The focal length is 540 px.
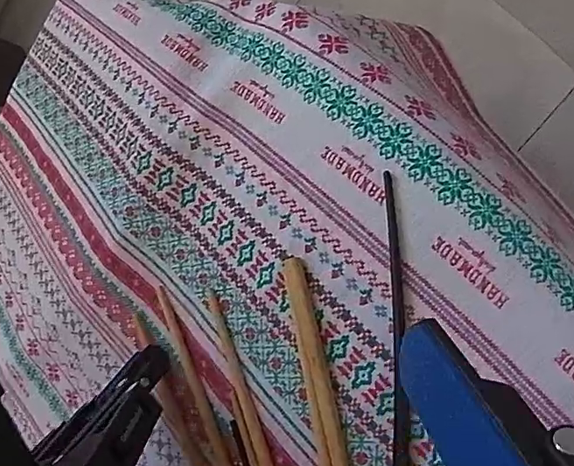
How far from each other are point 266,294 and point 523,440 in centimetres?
20.4

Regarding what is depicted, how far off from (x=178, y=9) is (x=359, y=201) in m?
0.18

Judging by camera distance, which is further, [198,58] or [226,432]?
[198,58]

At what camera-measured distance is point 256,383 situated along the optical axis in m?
0.28

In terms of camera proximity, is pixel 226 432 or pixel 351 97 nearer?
pixel 351 97

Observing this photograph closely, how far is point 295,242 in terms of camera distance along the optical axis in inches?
10.53

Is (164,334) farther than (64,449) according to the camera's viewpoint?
Yes

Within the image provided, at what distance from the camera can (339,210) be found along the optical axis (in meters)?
0.25

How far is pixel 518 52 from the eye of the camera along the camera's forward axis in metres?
0.45

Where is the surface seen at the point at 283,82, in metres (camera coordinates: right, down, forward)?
(0.000, -0.078, 0.275)

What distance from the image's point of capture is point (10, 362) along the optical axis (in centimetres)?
41.9

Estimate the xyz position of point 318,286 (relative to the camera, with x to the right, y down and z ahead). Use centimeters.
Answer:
(1.6, 2.6, 26.0)

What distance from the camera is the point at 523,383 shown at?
0.20m

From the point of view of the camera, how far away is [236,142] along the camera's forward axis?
0.29 metres

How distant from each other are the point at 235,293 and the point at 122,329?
0.10 metres

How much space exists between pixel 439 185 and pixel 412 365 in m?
0.13

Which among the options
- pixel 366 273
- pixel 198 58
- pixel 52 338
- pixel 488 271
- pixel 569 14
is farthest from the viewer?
pixel 569 14

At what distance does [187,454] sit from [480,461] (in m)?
0.25

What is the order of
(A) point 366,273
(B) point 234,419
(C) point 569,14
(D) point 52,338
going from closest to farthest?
(A) point 366,273 → (B) point 234,419 → (D) point 52,338 → (C) point 569,14

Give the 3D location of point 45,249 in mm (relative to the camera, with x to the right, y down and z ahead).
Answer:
(-185, 15, 389)

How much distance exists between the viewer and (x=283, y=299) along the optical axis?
271mm

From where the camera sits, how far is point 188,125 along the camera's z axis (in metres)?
0.30

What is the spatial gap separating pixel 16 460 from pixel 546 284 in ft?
0.74
